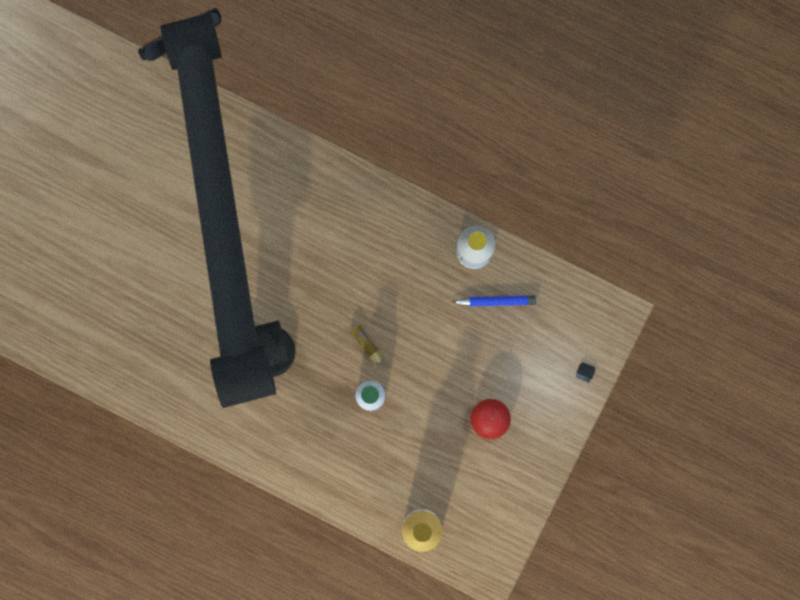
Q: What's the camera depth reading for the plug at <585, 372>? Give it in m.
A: ~3.10 metres
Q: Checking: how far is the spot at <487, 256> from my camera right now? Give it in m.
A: ~3.01 metres
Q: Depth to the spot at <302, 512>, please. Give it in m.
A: ~3.93 metres
